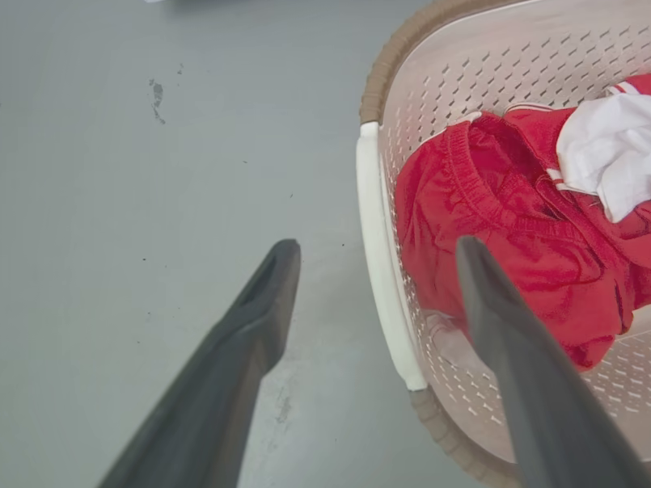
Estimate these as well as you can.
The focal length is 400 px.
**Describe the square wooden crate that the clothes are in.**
The clothes are in a rounded plastic basket with small holes, not a square wooden crate.

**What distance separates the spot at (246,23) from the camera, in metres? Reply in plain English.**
Close to 0.374 m.

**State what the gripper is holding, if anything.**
The gripper doesn't appear to be holding anything; its fingers are open, with one over each side of the basket's rim.

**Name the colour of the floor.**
Grey

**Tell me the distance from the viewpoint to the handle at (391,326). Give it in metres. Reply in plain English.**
0.157 m or so.

